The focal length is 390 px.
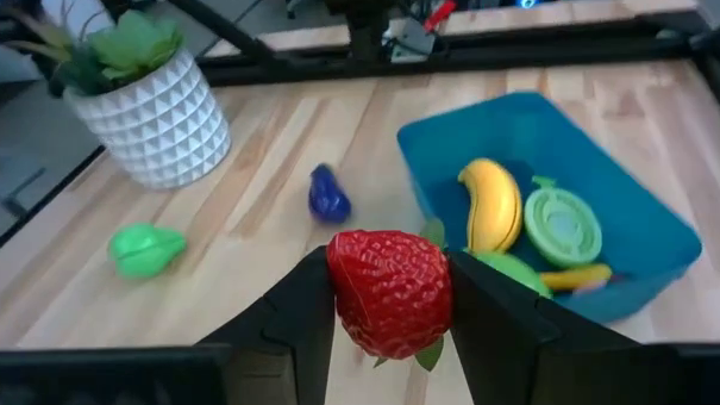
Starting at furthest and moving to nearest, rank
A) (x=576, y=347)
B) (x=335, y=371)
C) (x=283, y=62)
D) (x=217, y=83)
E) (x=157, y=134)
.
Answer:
(x=217, y=83)
(x=283, y=62)
(x=157, y=134)
(x=335, y=371)
(x=576, y=347)

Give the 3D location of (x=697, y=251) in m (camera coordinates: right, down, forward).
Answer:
(0.173, 0.025, 0.197)

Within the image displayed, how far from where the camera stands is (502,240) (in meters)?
0.28

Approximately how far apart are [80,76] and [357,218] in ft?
0.96

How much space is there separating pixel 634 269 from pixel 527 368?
0.801ft

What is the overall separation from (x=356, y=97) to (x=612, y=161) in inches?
12.70

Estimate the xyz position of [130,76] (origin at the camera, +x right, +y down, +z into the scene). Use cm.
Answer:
(-21.9, -12.0, 36.6)

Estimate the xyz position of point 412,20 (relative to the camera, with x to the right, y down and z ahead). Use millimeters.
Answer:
(69, -241, 511)

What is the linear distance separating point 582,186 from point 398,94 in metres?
0.26

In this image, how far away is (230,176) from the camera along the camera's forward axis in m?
0.44

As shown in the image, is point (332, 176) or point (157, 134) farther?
point (157, 134)

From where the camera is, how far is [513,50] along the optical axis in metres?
0.47

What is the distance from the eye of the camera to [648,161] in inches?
12.96

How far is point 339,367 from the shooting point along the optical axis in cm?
26.4

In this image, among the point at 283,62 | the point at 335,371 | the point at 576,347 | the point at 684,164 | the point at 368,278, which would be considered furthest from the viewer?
the point at 283,62

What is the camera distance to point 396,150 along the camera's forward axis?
16.15 inches

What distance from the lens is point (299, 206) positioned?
1.255ft

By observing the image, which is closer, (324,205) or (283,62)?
(324,205)

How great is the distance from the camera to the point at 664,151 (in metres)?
0.33

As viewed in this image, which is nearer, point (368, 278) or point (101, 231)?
point (368, 278)

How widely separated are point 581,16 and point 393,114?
31.3 centimetres

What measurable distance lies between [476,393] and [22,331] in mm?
424

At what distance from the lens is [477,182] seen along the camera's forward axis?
0.32 meters
